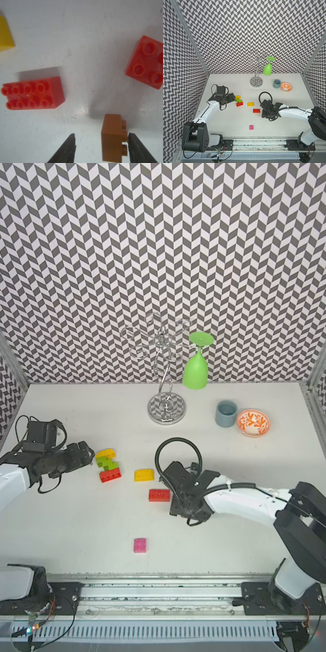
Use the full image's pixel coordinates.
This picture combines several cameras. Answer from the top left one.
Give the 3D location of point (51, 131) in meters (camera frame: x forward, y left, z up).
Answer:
(0.138, 0.041, -0.068)

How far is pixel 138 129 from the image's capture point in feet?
0.316

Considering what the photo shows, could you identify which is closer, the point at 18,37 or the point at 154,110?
the point at 154,110

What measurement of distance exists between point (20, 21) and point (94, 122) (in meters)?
0.138

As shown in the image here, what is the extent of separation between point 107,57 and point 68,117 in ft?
0.284

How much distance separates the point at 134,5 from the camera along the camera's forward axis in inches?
2.95

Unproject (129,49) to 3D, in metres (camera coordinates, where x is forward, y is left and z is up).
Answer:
(0.083, -0.047, 0.029)

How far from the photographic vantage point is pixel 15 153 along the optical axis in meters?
0.175

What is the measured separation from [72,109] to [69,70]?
47 mm

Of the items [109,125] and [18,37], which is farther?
[18,37]

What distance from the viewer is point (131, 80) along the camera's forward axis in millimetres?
89

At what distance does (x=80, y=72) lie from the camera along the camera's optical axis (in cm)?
10.5

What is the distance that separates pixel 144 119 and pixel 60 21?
13.3 cm

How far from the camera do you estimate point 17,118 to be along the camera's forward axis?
0.153m

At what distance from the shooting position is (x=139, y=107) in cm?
9.1

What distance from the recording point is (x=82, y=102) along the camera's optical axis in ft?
0.370

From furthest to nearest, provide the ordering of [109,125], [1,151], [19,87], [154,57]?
[1,151] → [19,87] → [109,125] → [154,57]
